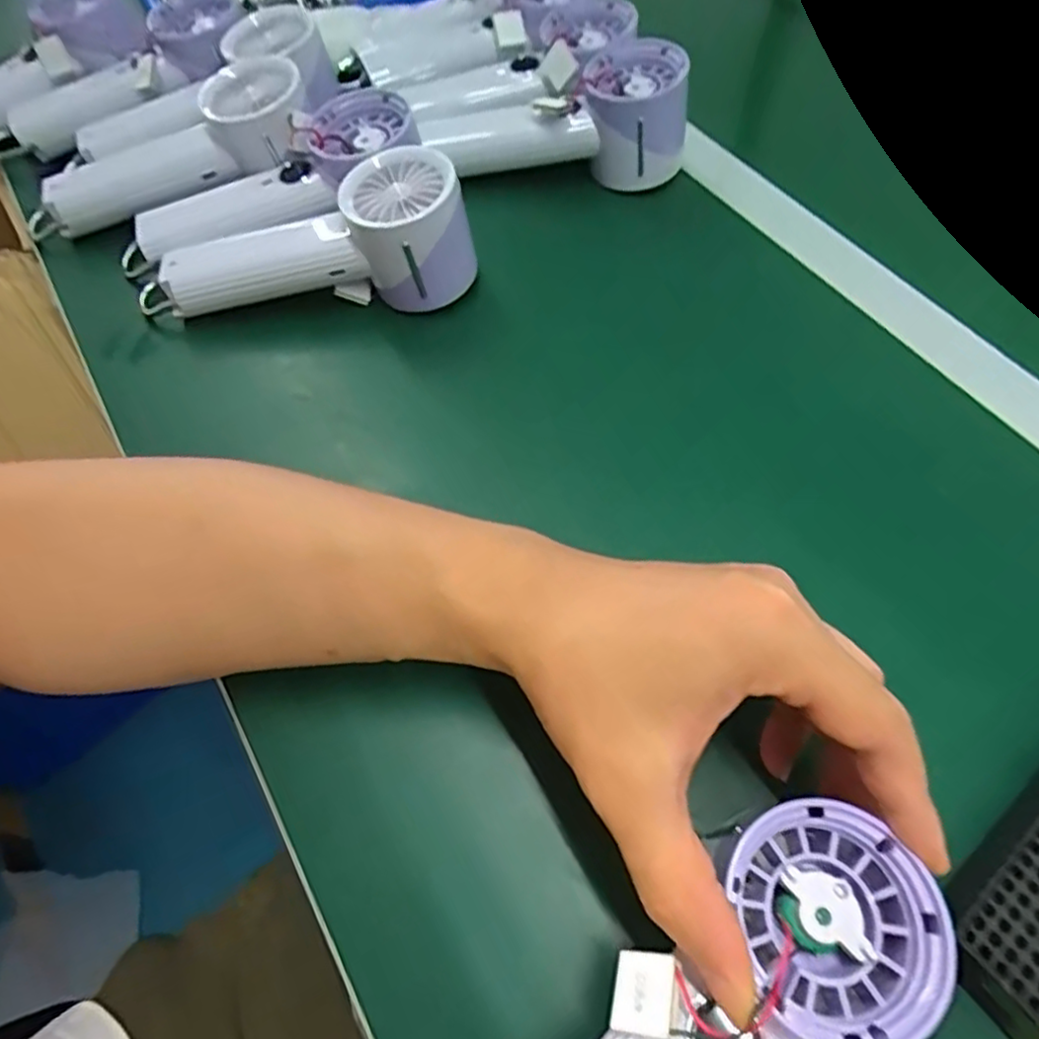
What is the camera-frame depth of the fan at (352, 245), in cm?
36.0
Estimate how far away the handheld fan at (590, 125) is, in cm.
40.8
